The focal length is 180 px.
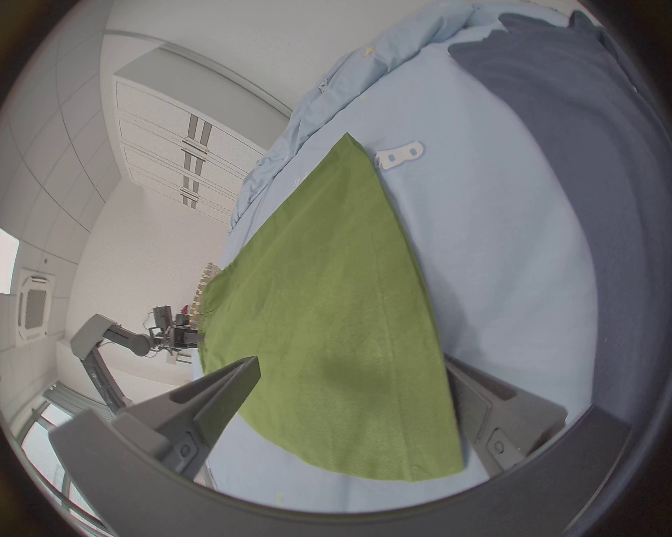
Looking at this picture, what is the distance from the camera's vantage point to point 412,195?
0.378 feet

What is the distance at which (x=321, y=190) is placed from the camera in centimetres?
18.6

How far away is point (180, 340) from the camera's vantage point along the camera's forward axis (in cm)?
34.2

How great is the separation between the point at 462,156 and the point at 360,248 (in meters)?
0.10

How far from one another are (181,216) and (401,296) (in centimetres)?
314.4

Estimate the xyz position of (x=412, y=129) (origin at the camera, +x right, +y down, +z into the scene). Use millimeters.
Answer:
(74, -134, 139)

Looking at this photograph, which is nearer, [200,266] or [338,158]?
[338,158]

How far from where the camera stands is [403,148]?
0.14 meters

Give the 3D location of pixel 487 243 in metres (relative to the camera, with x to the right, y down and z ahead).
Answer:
(0.073, -0.012, 0.071)

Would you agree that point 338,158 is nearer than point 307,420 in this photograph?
No

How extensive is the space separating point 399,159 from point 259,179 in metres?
0.74

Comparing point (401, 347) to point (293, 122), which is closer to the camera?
point (401, 347)

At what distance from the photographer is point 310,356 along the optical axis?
11.0cm

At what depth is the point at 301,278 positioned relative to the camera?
0.16m

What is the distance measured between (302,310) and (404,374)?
0.09 metres

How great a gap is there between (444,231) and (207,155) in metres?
1.77

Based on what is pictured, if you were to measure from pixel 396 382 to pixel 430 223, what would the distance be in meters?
0.09

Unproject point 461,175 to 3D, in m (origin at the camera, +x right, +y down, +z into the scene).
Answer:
(0.079, -0.059, 0.091)

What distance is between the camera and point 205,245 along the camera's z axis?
256.7 cm

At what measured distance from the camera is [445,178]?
0.10 m

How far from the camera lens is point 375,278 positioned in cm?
10.6

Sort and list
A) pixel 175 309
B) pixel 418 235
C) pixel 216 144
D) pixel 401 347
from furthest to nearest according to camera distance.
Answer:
pixel 175 309 → pixel 216 144 → pixel 418 235 → pixel 401 347

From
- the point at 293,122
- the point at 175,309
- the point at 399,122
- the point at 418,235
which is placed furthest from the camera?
the point at 175,309
